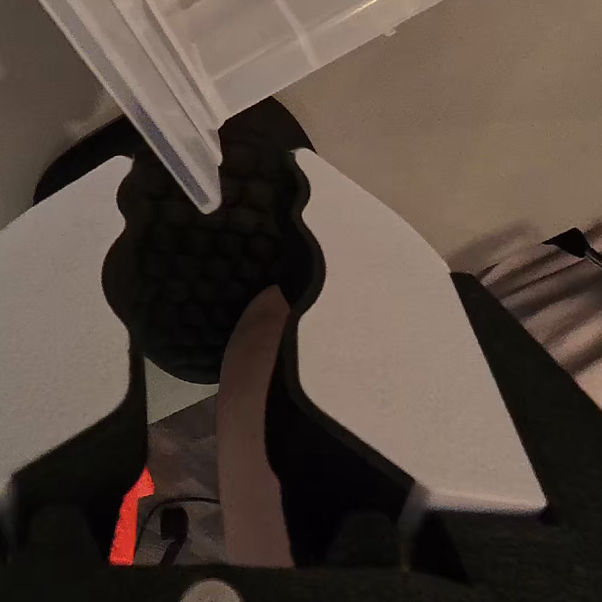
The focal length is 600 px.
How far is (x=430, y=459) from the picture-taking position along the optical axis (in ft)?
0.240

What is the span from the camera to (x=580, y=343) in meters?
0.408

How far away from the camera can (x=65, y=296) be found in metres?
0.084

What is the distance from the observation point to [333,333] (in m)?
0.085

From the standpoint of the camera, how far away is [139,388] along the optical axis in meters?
0.075

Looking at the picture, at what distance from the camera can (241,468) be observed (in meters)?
0.272
